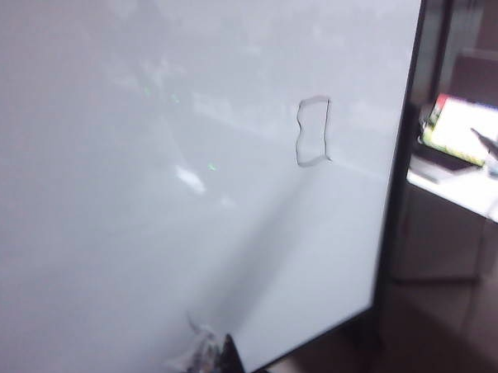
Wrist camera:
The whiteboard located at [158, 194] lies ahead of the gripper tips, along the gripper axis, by 36.1 cm.
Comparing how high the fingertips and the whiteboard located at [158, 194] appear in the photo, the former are lower.
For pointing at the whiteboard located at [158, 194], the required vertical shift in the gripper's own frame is down.
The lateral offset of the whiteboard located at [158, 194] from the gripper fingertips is 11.8 cm to the left.
